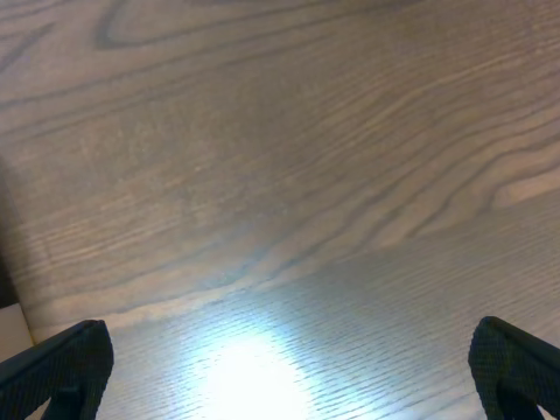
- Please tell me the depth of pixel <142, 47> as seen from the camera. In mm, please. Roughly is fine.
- 336 mm.
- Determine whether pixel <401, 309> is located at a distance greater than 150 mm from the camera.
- Yes.
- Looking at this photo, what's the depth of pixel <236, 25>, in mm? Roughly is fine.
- 330 mm.
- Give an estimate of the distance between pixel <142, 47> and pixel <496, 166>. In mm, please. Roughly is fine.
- 328 mm.
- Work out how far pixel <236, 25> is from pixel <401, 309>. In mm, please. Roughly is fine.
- 291 mm.
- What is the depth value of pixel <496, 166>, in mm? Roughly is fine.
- 323 mm.
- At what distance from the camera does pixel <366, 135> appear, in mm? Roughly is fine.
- 328 mm.
